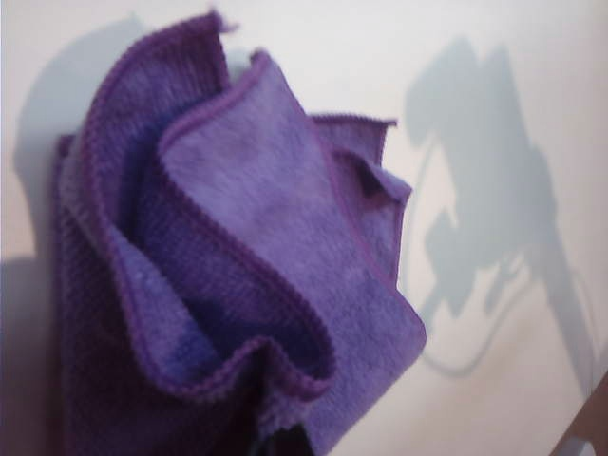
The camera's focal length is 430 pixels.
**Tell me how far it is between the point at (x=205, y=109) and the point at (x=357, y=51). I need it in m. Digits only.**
0.089

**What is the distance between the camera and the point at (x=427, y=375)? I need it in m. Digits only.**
0.260

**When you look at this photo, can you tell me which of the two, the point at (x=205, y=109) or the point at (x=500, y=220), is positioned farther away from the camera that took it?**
point at (x=500, y=220)

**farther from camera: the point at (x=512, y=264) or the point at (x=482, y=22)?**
point at (x=512, y=264)

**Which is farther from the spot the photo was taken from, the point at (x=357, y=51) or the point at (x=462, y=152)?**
point at (x=462, y=152)

